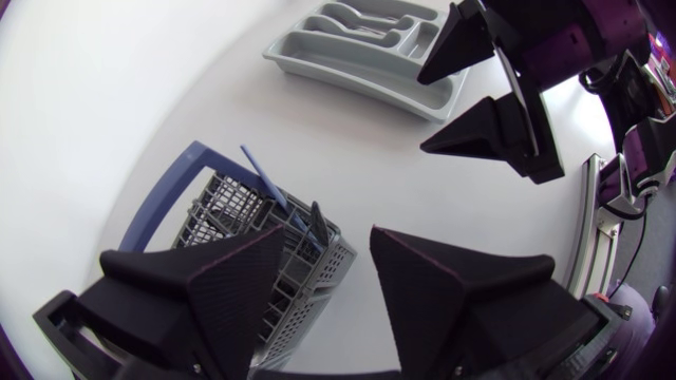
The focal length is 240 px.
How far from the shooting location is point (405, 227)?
10.76 inches

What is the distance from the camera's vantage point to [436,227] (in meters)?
0.262

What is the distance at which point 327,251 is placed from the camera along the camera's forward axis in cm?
17.2

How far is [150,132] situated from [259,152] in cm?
41.2

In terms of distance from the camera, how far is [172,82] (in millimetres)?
527

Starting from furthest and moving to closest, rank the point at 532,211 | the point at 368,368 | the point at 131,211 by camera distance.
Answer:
1. the point at 131,211
2. the point at 532,211
3. the point at 368,368

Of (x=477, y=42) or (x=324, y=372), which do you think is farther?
(x=324, y=372)

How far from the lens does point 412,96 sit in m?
0.351

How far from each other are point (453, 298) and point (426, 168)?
0.903 feet

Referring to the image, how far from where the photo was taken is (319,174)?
1.103 ft

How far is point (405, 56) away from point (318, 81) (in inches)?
6.51

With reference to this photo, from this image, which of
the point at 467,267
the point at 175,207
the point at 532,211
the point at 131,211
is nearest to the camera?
the point at 467,267

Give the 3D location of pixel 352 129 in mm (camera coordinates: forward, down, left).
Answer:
(354, -65, -36)

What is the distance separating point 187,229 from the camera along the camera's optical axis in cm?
21.1

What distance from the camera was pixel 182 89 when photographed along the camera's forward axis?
1.839 ft

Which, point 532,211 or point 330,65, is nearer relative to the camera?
point 532,211

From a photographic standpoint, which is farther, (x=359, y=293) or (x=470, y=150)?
(x=359, y=293)

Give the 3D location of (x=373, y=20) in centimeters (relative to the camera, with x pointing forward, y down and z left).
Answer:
(43.7, -32.8, -9.8)

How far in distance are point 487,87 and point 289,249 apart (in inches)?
15.41

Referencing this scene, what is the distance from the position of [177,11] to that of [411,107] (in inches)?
24.45

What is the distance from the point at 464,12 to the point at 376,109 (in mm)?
230

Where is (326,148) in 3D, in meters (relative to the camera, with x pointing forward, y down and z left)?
(0.352, -0.036, 0.002)

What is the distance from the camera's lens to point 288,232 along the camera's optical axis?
183 millimetres
